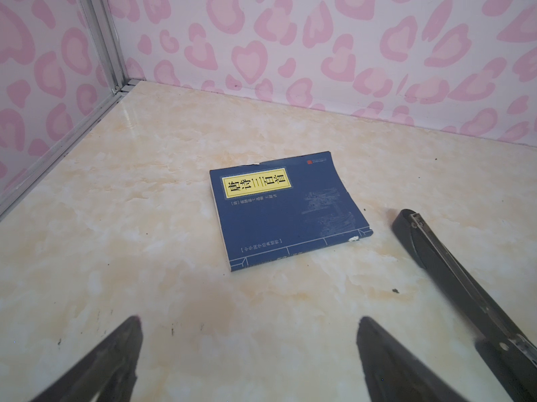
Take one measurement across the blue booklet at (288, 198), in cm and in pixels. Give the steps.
True span ~ 12.7 cm
Edge pixels: (279, 159), (302, 252)
Apparent span = sqrt((302 - 279)**2 + (252 - 159)**2) = 96 px
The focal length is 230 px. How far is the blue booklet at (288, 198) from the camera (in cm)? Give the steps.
Depth = focal length * true span / apparent span = 230 * 12.7 / 96 = 30.4 cm
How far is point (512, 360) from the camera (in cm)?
20.0
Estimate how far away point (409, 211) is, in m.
0.286
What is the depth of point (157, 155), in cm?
34.8
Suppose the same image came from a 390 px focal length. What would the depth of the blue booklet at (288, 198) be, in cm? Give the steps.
Depth = focal length * true span / apparent span = 390 * 12.7 / 96 = 51.6 cm
